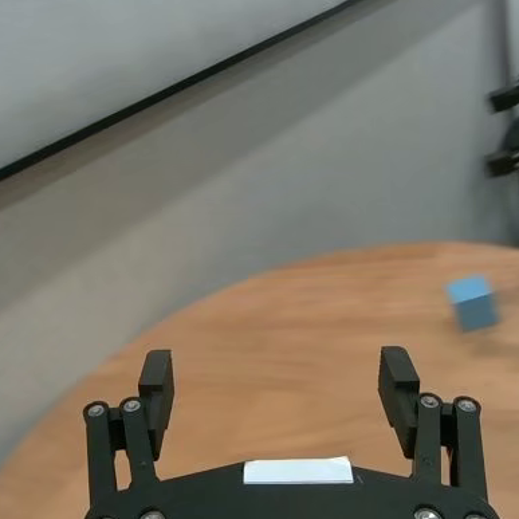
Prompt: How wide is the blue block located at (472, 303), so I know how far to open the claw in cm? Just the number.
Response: 3.2

